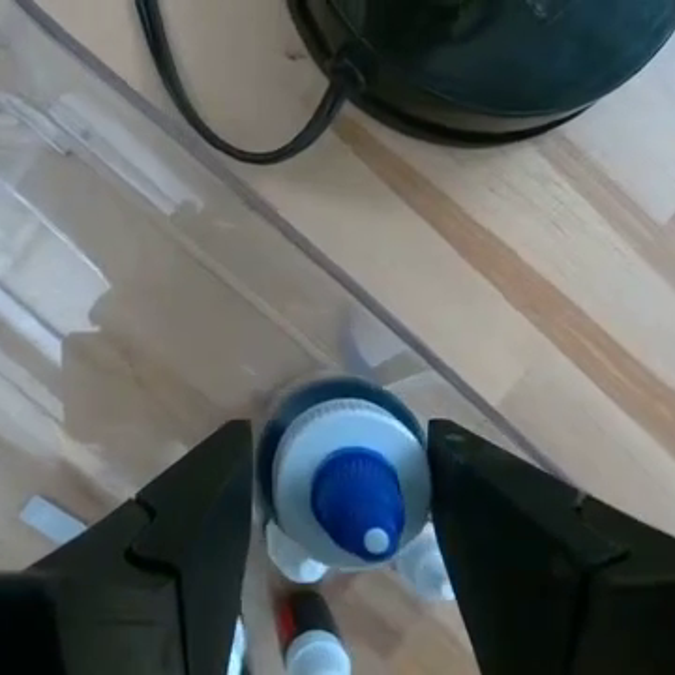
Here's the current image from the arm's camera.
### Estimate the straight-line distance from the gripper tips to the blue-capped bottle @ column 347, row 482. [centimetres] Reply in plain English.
I estimate 2.0 cm.

